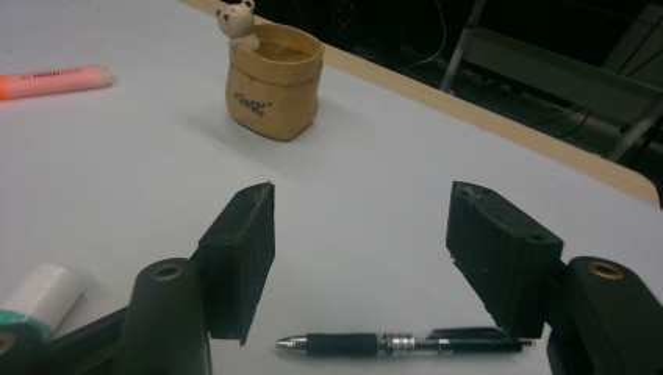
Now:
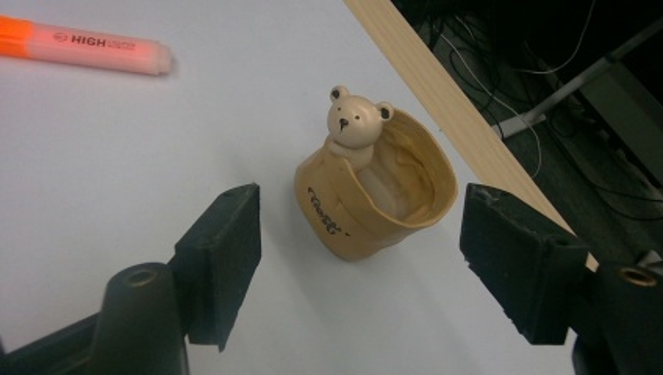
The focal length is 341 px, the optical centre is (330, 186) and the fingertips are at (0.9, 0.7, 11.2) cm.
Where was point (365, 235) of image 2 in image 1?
[281, 91]
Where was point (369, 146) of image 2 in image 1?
[252, 33]
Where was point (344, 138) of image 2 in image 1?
[232, 28]
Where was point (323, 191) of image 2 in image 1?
[242, 84]
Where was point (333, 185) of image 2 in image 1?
[244, 71]
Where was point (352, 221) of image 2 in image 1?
[268, 87]
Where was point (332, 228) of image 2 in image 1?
[260, 109]
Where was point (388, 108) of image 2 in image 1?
[251, 2]
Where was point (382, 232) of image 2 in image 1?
[288, 82]
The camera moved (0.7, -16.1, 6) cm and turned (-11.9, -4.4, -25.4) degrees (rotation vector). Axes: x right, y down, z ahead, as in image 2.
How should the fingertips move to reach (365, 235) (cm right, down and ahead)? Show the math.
Match in image 1: (281, 91)
Lens distortion: small
Corrected for the turn = (281, 91) rotated by (11.9, 4.4, 25.4) degrees = (369, 4)
Disparity in y = 4 - 235 = -231 px
Pixels from centre = 4 - 186 = -182 px
Depth = (focal length * move down - pixels from centre * move ahead) / disparity = (341 * (-16.1) - (-182) * 6) / (-231) = (-5490.1 - (-1092)) / (-231) = -4398.1 / (-231) = 19.0 cm
Right of the camera = (x - centre x) * depth / focal length = (365 - 330) * 19.0 / 341 = 2.0 cm
Down from the camera = (y - centre y) * depth / focal length = (235 - 186) * 19.0 / 341 = 2.7 cm
Offset = (right, down, depth) - fingertips = (2.0, 2.7, 19.0) - (0.9, 0.7, 11.2) = (1.1, 2.0, 7.8) cm
Is that point where the fingertips would close? no
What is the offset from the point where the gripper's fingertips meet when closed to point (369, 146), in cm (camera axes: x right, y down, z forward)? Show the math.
Match in image 1: (252, 33)
Lens distortion: small
Corrected for the turn = (252, 33) rotated by (11.9, 4.4, 25.4) degrees = (369, -75)
Disparity in y = -75 - 146 = -221 px
Pixels from centre = -75 - 186 = -261 px
Depth = (focal length * move down - pixels from centre * move ahead) / disparity = (341 * (-16.1) - (-261) * 6) / (-221) = (-5490.1 - (-1566)) / (-221) = -3924.1 / (-221) = 17.8 cm
Right of the camera = (x - centre x) * depth / focal length = (369 - 330) * 17.8 / 341 = 2.0 cm
Down from the camera = (y - centre y) * depth / focal length = (146 - 186) * 17.8 / 341 = -2.1 cm
Offset = (right, down, depth) - fingertips = (2.0, -2.1, 17.8) - (0.9, 0.7, 11.2) = (1.1, -2.8, 6.6) cm
Is that point where the fingertips would close? no
